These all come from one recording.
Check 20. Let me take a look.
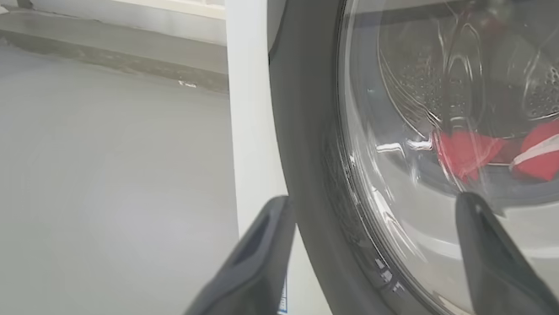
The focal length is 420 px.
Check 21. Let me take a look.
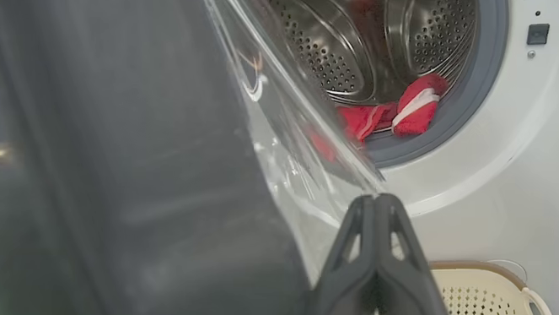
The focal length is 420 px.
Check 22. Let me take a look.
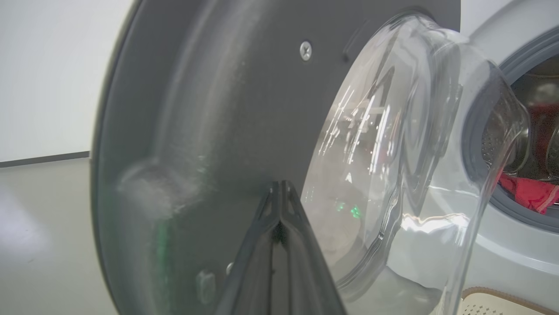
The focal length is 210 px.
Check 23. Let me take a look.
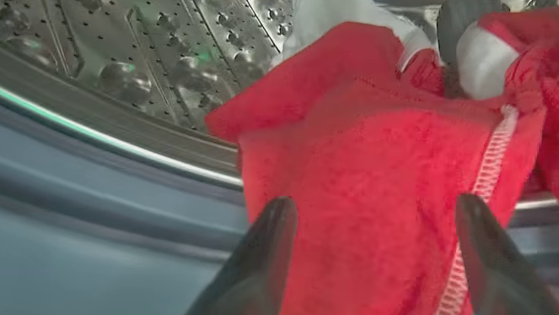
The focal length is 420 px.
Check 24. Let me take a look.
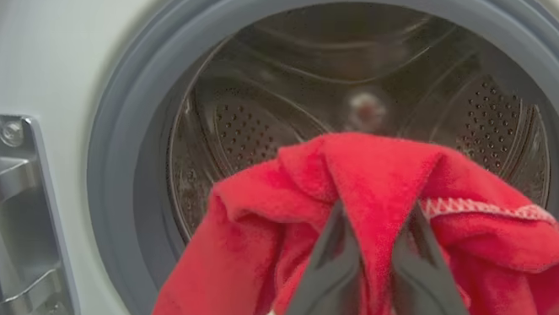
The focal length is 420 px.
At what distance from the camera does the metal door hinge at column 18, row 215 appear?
274 millimeters
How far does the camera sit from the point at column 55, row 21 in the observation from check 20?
1488 millimeters
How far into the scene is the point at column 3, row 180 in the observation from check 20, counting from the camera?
1032 millimeters
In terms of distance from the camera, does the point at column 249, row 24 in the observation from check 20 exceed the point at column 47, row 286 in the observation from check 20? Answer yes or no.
no
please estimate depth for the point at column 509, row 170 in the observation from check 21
461 millimeters
